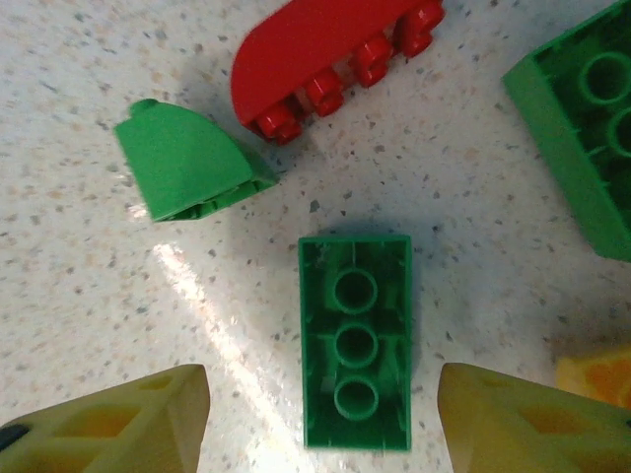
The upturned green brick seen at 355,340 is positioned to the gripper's right.
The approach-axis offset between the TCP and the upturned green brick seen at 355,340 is 2.6 cm.
